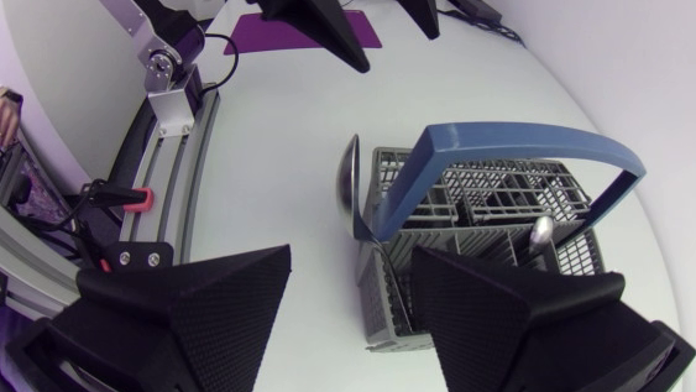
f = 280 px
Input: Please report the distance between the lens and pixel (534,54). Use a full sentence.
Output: Seen from the camera, pixel (534,54) lies at a depth of 27.3 inches.
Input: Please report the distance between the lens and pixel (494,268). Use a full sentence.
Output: Seen from the camera, pixel (494,268) lies at a depth of 2.6 inches.
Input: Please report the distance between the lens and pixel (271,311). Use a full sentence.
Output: Seen from the camera, pixel (271,311) lies at a depth of 3.7 inches.
